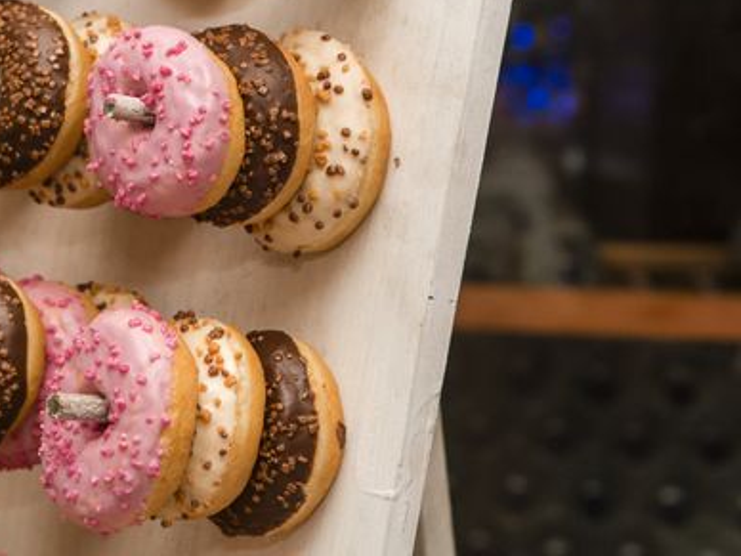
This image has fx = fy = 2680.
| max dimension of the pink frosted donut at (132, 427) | 0.089 metres |
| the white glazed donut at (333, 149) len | 0.082 metres |
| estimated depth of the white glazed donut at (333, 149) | 1.066 metres |
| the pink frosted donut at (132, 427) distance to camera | 1.028 metres |
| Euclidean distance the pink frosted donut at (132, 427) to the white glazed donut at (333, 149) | 0.137 metres |
